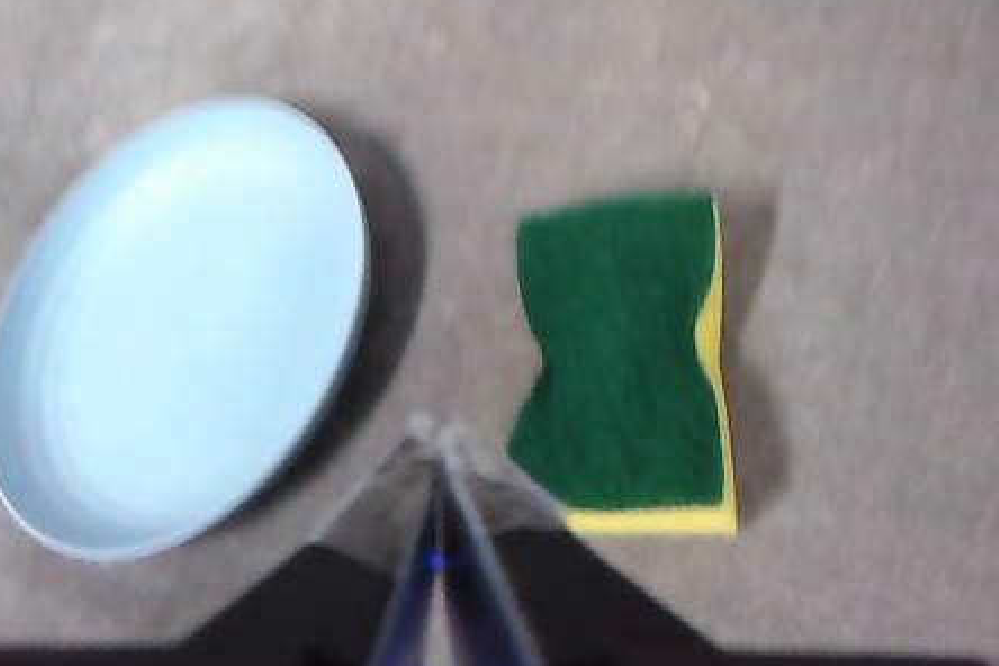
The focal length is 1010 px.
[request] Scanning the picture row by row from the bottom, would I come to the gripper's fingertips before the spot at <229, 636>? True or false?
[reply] false
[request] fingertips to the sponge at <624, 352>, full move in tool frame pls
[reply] 5.5 cm to the right, 6.4 cm down, 15.6 cm forward
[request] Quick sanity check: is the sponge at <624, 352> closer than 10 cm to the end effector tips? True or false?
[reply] false
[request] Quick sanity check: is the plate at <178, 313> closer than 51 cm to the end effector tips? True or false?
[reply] true
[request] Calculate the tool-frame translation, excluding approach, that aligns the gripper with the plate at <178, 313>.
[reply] 11.3 cm to the left, 11.1 cm down
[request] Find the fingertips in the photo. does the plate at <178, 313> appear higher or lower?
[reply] higher
